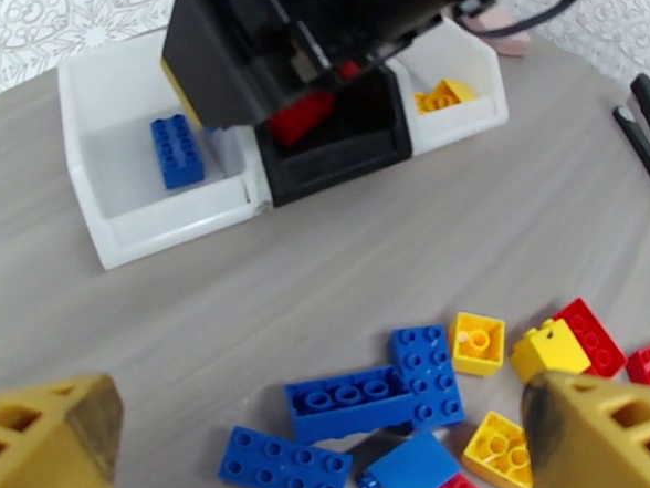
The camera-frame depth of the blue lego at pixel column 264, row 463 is 19.7 cm.
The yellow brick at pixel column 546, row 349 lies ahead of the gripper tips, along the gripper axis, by 10.7 cm.
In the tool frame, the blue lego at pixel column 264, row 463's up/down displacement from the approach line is 13.0 cm down.
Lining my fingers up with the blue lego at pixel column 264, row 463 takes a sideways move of 2.6 cm left.
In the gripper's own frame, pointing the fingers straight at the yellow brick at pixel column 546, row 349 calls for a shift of 14.0 cm right and 11.4 cm down.
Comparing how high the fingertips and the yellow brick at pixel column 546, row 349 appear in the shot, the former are lower.
